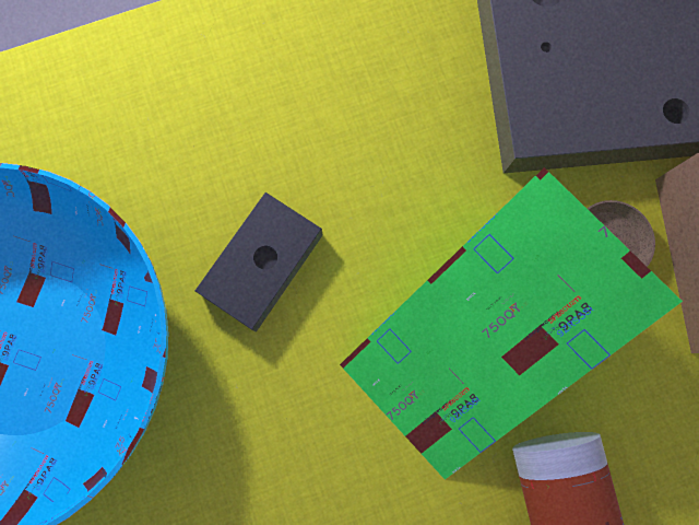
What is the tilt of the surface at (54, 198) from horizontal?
54 deg
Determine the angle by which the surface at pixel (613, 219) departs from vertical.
89 deg
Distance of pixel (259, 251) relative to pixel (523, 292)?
16cm
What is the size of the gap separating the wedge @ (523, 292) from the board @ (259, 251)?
5cm
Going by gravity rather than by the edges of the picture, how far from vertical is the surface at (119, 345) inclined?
60 deg
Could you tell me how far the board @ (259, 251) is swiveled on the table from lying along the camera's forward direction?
31 deg
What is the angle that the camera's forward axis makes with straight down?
11 deg
